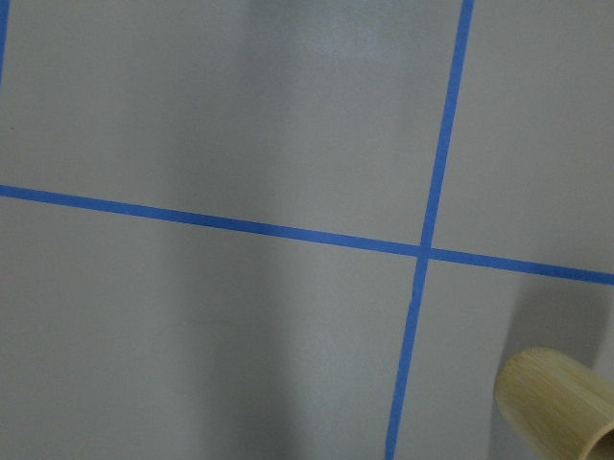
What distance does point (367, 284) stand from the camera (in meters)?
0.40

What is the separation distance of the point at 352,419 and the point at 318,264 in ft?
0.48

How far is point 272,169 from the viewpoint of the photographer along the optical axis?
389 millimetres

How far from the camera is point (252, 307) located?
39.9cm

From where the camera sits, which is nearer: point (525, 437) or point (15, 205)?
point (525, 437)

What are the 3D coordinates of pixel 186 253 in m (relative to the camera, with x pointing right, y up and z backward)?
(-0.109, -0.022, -0.397)

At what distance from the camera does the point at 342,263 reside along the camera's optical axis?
39.4cm

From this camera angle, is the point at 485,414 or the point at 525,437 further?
the point at 485,414

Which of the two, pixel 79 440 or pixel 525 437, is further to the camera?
pixel 79 440

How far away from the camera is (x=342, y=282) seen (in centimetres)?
39.6

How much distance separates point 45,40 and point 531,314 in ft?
1.61

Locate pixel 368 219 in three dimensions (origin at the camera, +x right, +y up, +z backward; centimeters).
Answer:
(5.3, 0.8, -39.1)

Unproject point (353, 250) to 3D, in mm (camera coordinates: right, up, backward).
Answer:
(40, -20, -393)

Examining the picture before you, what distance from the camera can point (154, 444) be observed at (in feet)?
1.35

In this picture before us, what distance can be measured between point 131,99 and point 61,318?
8.19 inches

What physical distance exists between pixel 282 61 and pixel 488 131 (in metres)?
0.19

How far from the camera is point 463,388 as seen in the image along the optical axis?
15.82 inches

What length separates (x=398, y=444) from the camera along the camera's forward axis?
407 mm

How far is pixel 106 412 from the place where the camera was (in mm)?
410

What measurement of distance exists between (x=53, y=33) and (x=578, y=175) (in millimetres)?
473

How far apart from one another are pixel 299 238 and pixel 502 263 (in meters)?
0.18
